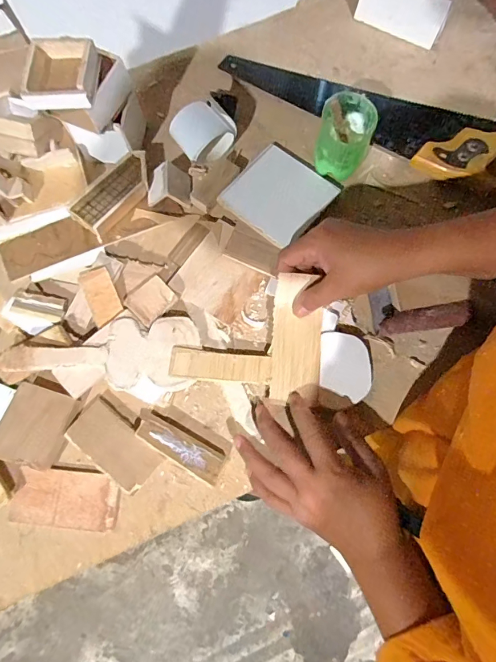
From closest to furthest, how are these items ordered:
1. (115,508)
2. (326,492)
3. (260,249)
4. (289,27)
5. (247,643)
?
(326,492), (115,508), (260,249), (289,27), (247,643)

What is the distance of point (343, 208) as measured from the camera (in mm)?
449

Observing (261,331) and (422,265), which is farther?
(261,331)

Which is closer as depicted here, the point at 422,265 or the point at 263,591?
the point at 422,265

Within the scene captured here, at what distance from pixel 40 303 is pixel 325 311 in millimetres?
298

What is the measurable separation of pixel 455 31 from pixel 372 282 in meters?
0.422

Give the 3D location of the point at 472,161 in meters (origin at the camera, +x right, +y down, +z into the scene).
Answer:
(0.253, -0.191, 0.437)

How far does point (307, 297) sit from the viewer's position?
1.261ft

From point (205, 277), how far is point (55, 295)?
163mm

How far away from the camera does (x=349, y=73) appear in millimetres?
508

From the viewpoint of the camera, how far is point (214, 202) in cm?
44.5

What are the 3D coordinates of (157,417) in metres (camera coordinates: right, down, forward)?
(-0.090, 0.086, 0.385)

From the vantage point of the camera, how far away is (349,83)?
0.502 meters

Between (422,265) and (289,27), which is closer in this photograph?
(422,265)

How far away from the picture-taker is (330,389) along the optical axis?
0.394 meters

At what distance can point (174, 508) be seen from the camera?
1.235 ft

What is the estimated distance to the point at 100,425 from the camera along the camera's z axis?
0.388 meters

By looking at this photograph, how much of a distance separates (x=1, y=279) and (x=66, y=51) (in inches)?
9.26

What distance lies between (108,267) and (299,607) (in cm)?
112.1

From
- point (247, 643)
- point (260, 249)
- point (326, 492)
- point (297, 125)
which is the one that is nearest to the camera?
point (326, 492)

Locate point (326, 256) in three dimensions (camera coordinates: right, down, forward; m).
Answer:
(0.073, -0.069, 0.359)

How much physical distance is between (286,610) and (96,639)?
0.536 m

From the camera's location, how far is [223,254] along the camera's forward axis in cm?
42.4
